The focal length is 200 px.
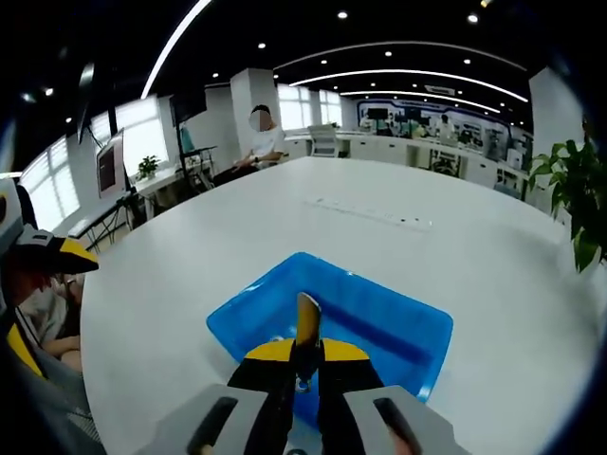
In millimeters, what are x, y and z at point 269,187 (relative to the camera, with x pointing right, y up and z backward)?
(-116, 173, -615)

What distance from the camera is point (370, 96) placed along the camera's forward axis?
193.26 inches

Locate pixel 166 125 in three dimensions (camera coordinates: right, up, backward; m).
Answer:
(-2.860, 2.377, -2.830)

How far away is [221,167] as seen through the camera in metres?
3.979

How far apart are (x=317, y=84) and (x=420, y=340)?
21.133ft

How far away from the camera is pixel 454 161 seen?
3247 millimetres

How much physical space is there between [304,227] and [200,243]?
0.679 ft

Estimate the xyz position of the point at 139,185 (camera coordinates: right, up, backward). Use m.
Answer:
(-2.015, 0.683, -1.730)

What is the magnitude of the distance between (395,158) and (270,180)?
2.032 meters

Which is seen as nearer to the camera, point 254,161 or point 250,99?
point 254,161

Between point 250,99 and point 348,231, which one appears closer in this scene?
point 348,231

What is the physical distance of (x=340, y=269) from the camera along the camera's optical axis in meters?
0.183

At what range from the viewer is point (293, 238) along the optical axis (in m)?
0.338

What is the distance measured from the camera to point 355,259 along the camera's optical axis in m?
0.277

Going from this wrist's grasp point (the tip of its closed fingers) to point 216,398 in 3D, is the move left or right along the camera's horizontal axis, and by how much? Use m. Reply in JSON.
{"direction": "left", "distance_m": 0.032}

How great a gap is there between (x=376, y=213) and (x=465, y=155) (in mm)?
2304

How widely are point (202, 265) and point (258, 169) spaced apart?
184.0 cm

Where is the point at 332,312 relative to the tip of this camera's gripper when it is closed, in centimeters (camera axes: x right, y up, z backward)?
(2.3, -1.1, -7.1)

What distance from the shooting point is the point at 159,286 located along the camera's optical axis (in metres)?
0.253

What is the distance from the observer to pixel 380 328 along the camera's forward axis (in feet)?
0.551

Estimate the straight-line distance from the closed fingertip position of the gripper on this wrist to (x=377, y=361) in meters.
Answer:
0.077

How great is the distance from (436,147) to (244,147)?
11.208 ft

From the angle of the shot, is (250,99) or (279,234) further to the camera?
(250,99)

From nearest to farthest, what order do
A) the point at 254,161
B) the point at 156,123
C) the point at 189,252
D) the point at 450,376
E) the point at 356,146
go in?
the point at 450,376 < the point at 189,252 < the point at 254,161 < the point at 356,146 < the point at 156,123

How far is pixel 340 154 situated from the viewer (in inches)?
107.04

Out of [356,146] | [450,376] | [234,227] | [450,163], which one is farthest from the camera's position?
[450,163]

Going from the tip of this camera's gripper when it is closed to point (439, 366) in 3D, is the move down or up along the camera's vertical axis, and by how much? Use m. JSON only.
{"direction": "down", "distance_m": 0.019}
